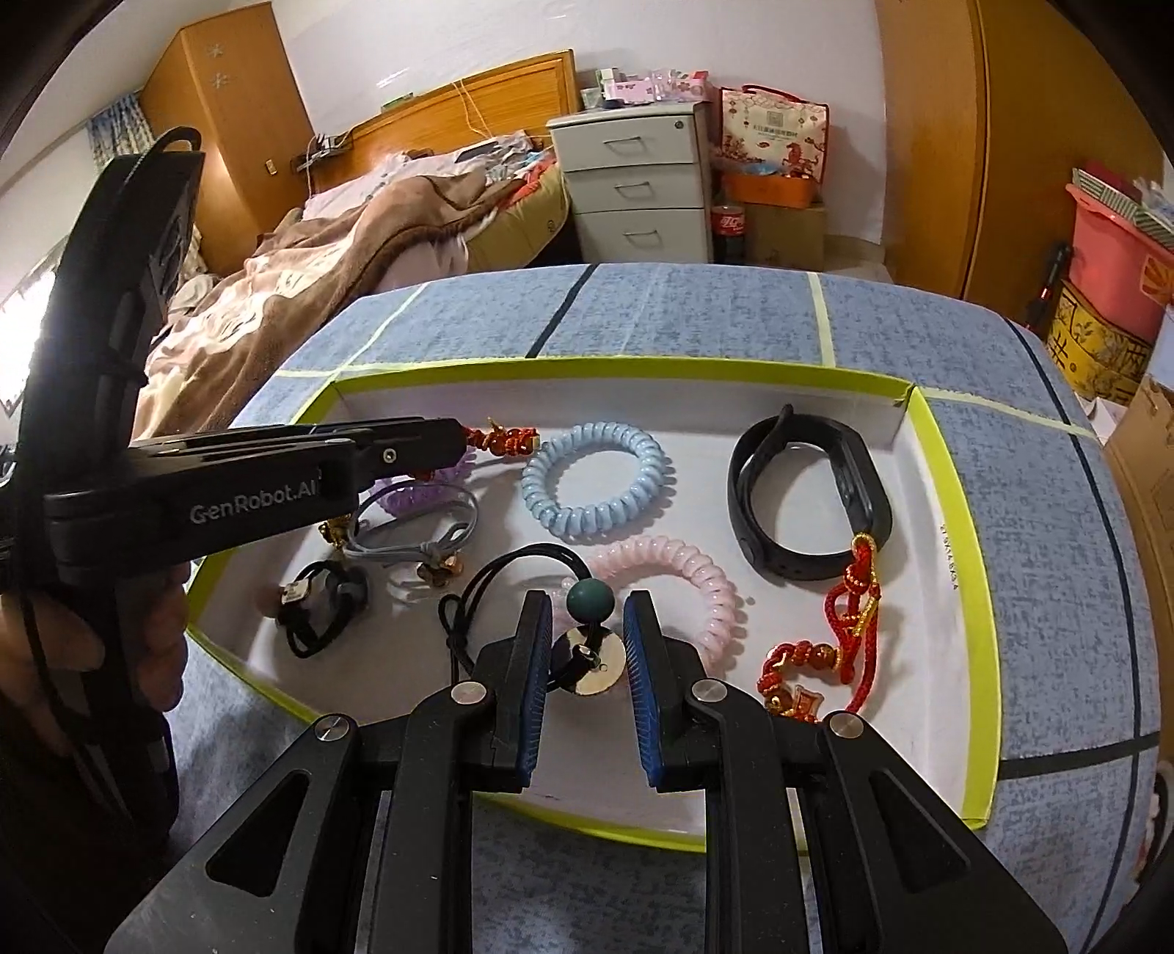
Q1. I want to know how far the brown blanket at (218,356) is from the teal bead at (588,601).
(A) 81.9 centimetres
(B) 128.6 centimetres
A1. A

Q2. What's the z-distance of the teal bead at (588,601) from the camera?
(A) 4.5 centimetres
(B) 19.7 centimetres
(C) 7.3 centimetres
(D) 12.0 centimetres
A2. D

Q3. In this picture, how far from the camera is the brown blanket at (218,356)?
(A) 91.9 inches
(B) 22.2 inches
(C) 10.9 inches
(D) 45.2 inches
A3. B

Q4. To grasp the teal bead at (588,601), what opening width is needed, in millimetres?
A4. 13 millimetres

